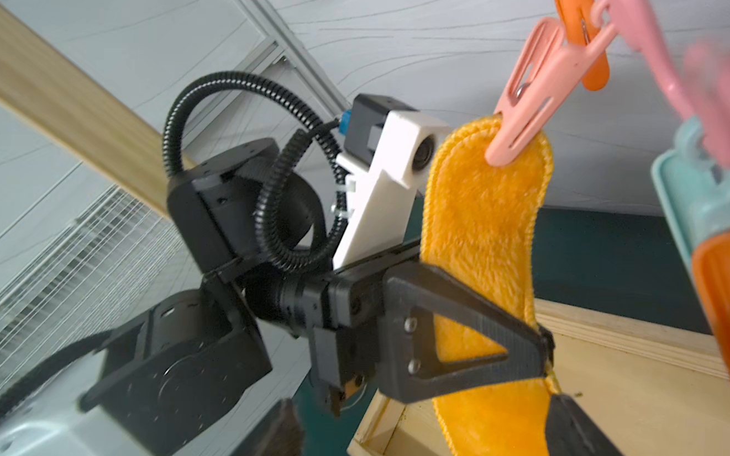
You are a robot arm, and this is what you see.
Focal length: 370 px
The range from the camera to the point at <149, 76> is 22.6in.
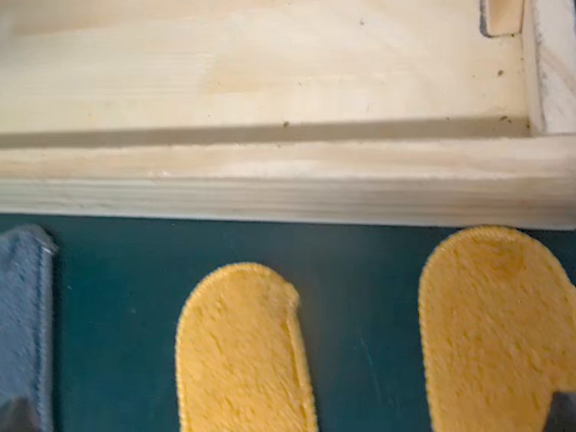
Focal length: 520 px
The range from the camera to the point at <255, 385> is 9.4in.
